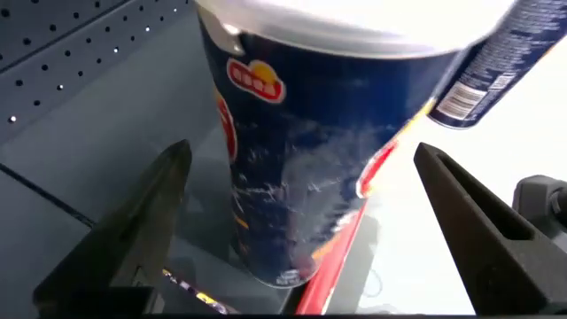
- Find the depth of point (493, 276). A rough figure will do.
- 0.08 m
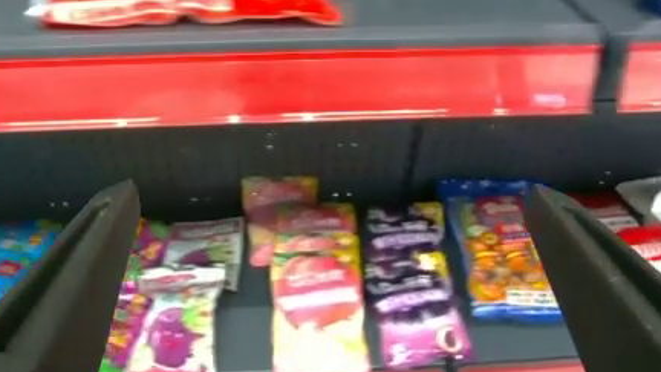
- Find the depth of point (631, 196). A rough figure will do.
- 0.79 m
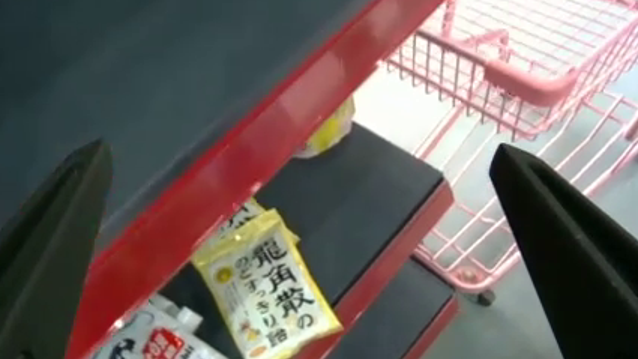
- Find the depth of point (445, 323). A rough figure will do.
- 1.03 m
